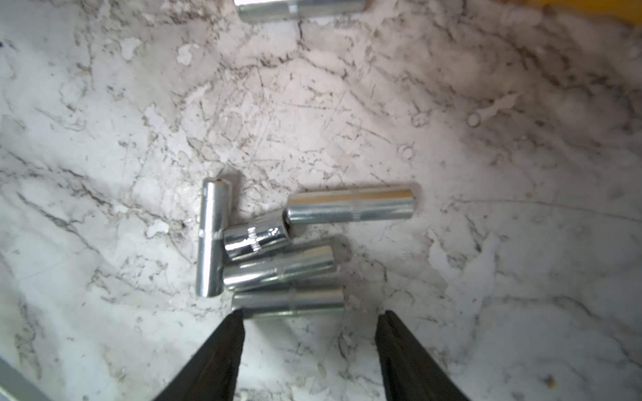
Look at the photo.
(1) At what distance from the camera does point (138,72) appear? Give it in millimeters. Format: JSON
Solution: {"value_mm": 97}
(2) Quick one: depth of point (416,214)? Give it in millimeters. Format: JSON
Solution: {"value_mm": 99}
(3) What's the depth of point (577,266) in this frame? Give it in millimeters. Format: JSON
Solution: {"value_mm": 99}
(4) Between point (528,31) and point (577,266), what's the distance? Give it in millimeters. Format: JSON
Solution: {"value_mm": 88}
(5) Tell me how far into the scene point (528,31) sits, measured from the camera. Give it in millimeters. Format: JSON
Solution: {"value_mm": 88}
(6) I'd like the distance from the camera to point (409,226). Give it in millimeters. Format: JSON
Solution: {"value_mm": 100}
